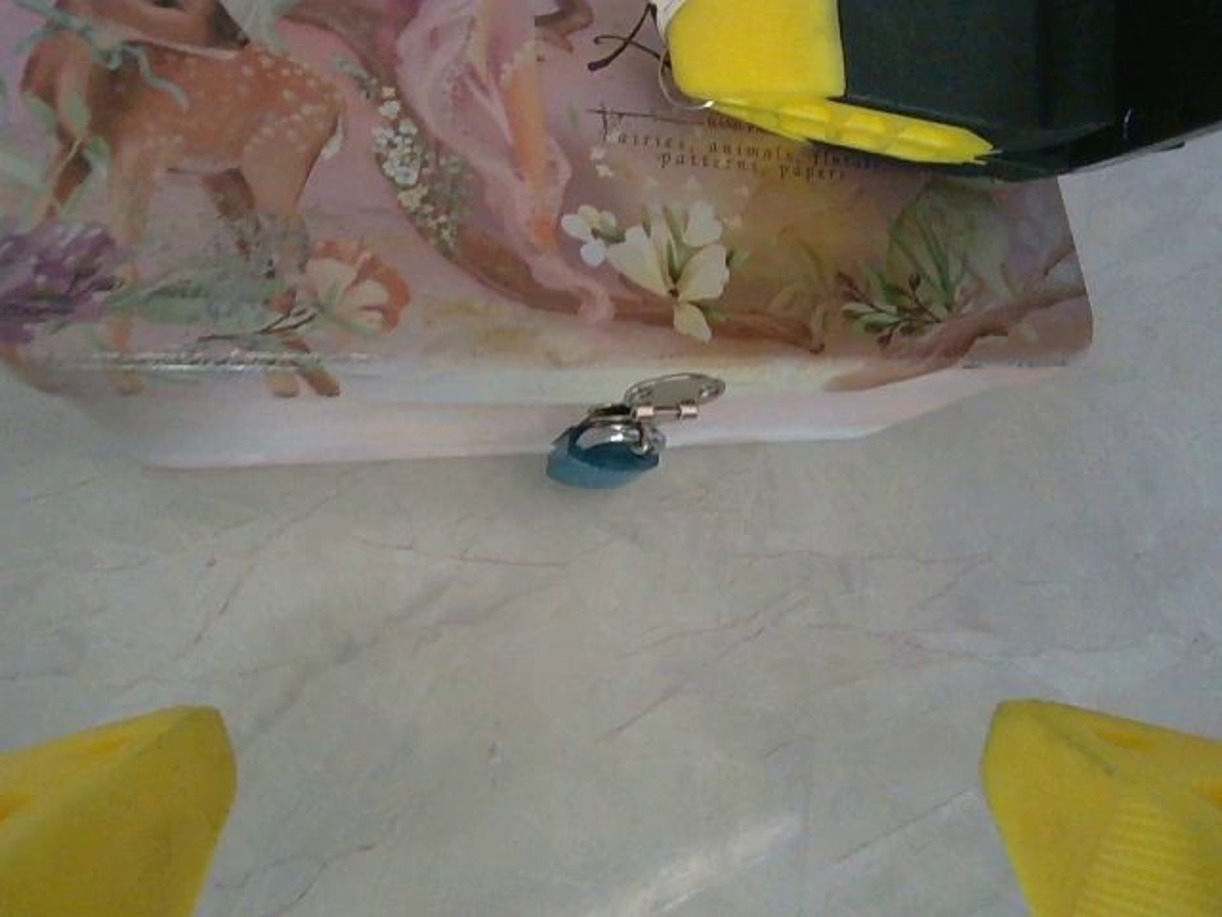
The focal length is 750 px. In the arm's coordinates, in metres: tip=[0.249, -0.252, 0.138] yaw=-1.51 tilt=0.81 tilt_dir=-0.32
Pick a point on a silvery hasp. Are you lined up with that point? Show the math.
Silvery hasp: at (673, 394)
Spot straight below the gripper: (442, 709)
Error right in the picture ≈ 0.033 m
Error up in the picture ≈ 0.066 m
Picture right, in the arm's axes = (cos(yaw), sin(yaw)) = (cos(-1.51), sin(-1.51)) = (0.061, -0.998)
Picture up, in the arm's axes = (-sin(yaw), cos(yaw)) = (0.998, 0.061)
Move = error right × picture right + error up × picture up = 0.033 × (0.061, -0.998) + 0.066 × (0.998, 0.061) = (0.068, -0.029) m
Target = tip + move = (0.249, -0.252) + (0.068, -0.029) = (0.317, -0.281) m
Distance to move = √(0.068² + (-0.029)²) = 0.074 m
Lined up (within 0.02 m)? 0.074 ≥ 0.02, so no
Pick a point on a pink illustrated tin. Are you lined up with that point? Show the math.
Pink illustrated tin: at (382, 211)
Spot straight below the gripper: (442, 709)
Error right in the picture ≈ -0.031 m
Error up in the picture ≈ 0.089 m
Picture right, in the arm's axes = (cos(yaw), sin(yaw)) = (cos(-1.51), sin(-1.51)) = (0.061, -0.998)
Picture up, in the arm's axes = (-sin(yaw), cos(yaw)) = (0.998, 0.061)
Move = error right × picture right + error up × picture up = -0.031 × (0.061, -0.998) + 0.089 × (0.998, 0.061) = (0.087, 0.036) m
Target = tip + move = (0.249, -0.252) + (0.087, 0.036) = (0.336, -0.216) m
Distance to move = √(0.087² + 0.036²) = 0.094 m
Lined up (within 0.02 m)? 0.094 ≥ 0.02, so no
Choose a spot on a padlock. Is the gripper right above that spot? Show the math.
Padlock: at (604, 455)
Spot straight below the gripper: (442, 709)
Error right in the picture ≈ 0.029 m
Error up in the picture ≈ 0.061 m
Picture right, in the arm's axes = (cos(yaw), sin(yaw)) = (cos(-1.51), sin(-1.51)) = (0.061, -0.998)
Picture up, in the arm's axes = (-sin(yaw), cos(yaw)) = (0.998, 0.061)
Move = error right × picture right + error up × picture up = 0.029 × (0.061, -0.998) + 0.061 × (0.998, 0.061) = (0.063, -0.025) m
Target = tip + move = (0.249, -0.252) + (0.063, -0.025) = (0.312, -0.277) m
Distance to move = √(0.063² + (-0.025)²) = 0.068 m
Lined up (within 0.02 m)? 0.068 ≥ 0.02, so no
